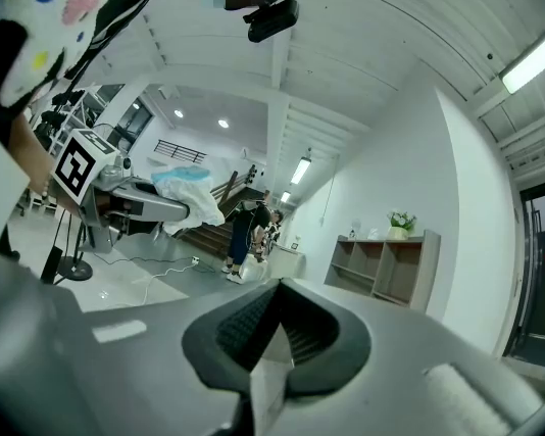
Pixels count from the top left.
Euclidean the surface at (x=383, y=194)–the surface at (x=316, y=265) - 1.28 meters
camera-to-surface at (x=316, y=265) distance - 2.01 meters
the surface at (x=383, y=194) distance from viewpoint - 1.10 meters
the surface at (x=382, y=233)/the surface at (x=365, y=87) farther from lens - the surface at (x=365, y=87)
